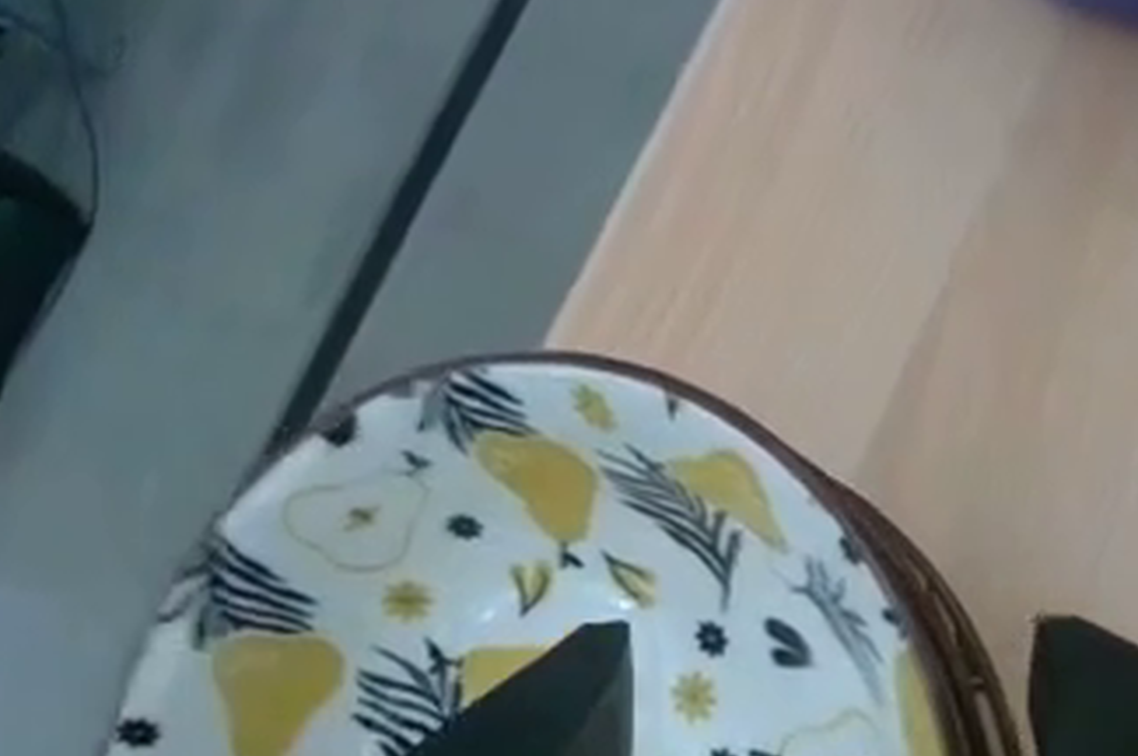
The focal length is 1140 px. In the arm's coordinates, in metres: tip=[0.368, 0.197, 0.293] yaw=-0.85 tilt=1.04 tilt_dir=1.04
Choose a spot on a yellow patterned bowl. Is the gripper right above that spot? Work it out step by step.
Yellow patterned bowl: at (526, 498)
Going straight down, the gripper lands at: (913, 741)
Error right in the image ≈ -0.054 m
Error up in the image ≈ 0.046 m
Image right, in the arm's axes = (cos(yaw), sin(yaw)) = (cos(-0.85), sin(-0.85)) = (0.660, -0.751)
Image up, in the arm's axes = (-sin(yaw), cos(yaw)) = (0.751, 0.660)
Move = error right * image right + error up * image up = -0.054 * (0.660, -0.751) + 0.046 * (0.751, 0.660) = (-0.001, 0.071) m
Goal = tip + move = (0.368, 0.197) + (-0.001, 0.071) = (0.367, 0.268) m
Length of the move = sqrt((-0.001)^2 + 0.071^2) = 0.071 m
Lined up (within 0.02 m)? 0.071 >= 0.02, so no
